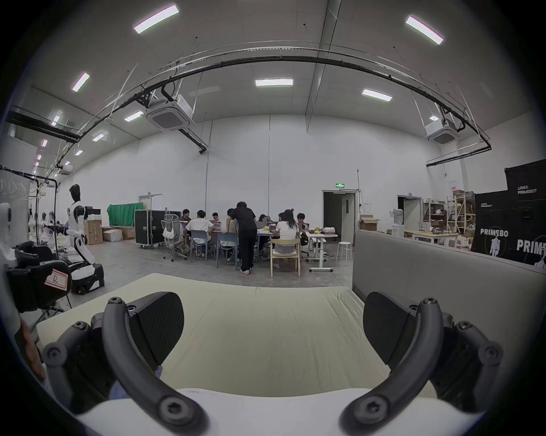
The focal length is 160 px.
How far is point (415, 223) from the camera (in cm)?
596.6
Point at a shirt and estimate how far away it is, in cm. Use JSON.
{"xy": [243, 214], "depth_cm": 302.8}
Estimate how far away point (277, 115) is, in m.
5.997
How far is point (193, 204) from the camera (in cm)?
615.8
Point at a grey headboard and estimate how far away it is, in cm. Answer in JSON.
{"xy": [406, 270], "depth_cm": 57.9}
